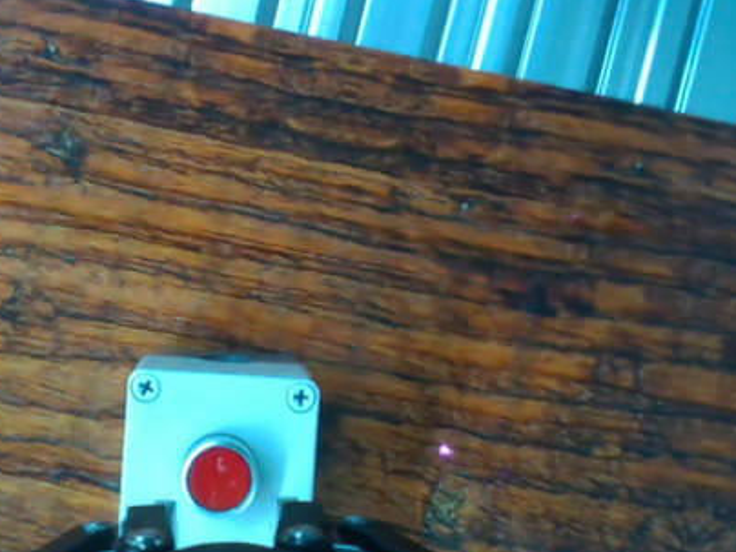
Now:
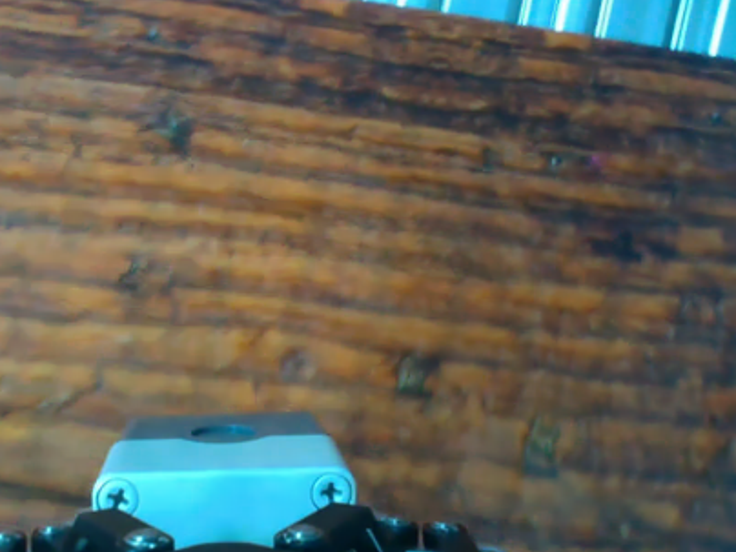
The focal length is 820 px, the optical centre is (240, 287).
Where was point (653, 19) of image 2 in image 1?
[574, 64]
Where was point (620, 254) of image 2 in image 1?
[533, 307]
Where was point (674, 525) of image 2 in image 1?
out of view
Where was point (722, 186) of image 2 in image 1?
[644, 242]
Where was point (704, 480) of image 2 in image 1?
out of view
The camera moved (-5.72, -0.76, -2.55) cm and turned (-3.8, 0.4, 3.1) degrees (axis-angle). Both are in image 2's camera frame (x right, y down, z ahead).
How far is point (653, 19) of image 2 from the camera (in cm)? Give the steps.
In image 1: (574, 64)
Lens distortion: small
Corrected for the turn = (574, 64) rotated by (3.8, -0.4, -3.1) degrees = (560, -13)
Parallax in x = 560 − 653 = -93 px
Pixels from centre = 560 − 240 = 320 px
Depth = (focal length × move right − pixels from centre × move ahead) / parallax = (820 × (-5.72) − 320 × (-2.55)) / (-93) = (-4690.4 − (-816)) / (-93) = -3874.4 / (-93) = 41.7 cm
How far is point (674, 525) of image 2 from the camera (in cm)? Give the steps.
In image 1: out of view, so can't triangulate
Depth by eye ≈ 45.1 cm
